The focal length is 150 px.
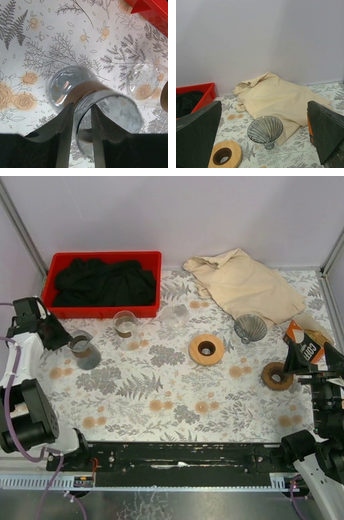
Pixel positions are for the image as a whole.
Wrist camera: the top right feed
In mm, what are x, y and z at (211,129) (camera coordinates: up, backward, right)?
(-37, -124, -39)

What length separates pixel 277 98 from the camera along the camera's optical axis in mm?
641

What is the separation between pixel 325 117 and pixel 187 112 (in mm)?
689

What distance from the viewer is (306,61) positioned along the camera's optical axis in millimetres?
728

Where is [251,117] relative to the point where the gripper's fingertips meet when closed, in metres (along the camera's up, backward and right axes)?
(-0.124, -0.489, -0.037)

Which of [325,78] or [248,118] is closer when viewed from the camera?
[248,118]

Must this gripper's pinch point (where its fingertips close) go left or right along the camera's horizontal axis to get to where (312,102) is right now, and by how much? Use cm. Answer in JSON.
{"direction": "right", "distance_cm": 4.4}

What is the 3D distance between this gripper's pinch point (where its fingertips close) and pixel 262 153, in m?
0.386

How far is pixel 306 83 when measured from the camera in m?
0.790

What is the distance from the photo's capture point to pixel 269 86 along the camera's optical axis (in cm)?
70.2

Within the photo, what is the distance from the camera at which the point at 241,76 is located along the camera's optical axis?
0.809 meters

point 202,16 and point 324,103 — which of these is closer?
point 324,103

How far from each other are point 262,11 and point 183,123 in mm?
639

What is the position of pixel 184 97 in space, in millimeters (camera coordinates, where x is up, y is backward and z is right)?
(-67, -762, -377)

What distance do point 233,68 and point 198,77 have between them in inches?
8.19

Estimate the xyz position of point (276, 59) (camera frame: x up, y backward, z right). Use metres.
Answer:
(0.117, -0.741, 0.080)

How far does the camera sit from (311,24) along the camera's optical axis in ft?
2.105

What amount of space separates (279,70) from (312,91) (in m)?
0.188

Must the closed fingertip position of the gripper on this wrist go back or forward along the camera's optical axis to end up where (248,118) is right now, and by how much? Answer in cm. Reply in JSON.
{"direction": "forward", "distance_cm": 48.7}

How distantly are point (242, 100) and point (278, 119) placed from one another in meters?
0.280

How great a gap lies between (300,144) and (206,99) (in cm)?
48.4

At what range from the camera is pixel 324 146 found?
105mm

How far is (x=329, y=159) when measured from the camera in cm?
9.7

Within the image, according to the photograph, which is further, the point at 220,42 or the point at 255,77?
the point at 255,77

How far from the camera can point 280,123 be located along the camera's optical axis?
46.3 centimetres

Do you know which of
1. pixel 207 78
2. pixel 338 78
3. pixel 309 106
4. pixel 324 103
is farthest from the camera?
pixel 207 78

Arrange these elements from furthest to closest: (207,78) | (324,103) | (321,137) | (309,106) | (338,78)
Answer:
(207,78), (338,78), (324,103), (309,106), (321,137)
